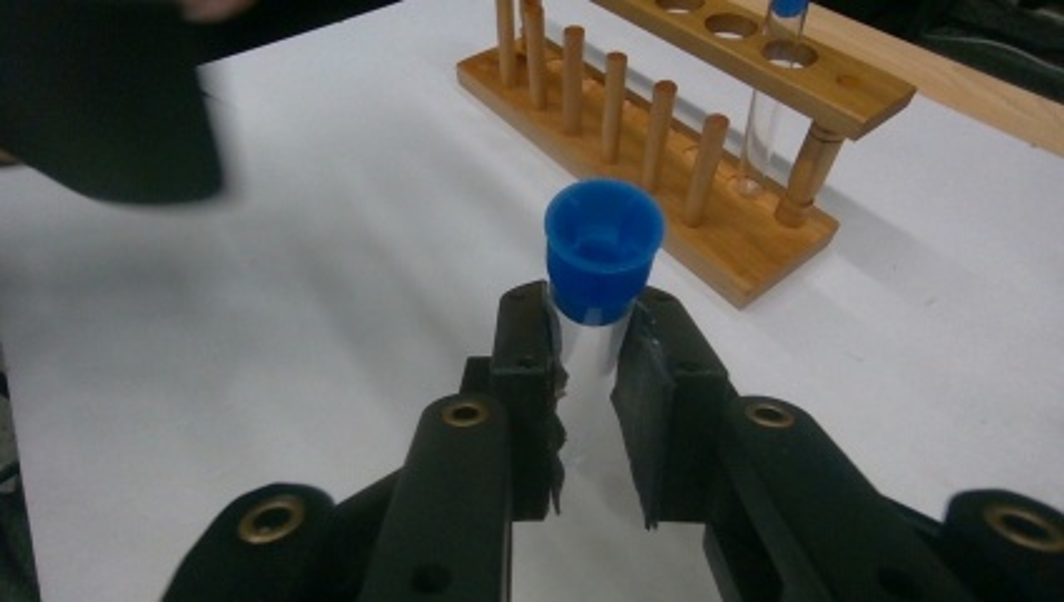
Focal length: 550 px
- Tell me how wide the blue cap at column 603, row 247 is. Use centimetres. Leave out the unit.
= 1.2
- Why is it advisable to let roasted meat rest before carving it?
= Resting allows the juices to redistribute, so that the meat stays moist when it is cut.
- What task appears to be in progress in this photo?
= Handling a capped test tube
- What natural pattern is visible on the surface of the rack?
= Wood grain
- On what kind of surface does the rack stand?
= A white tabletop
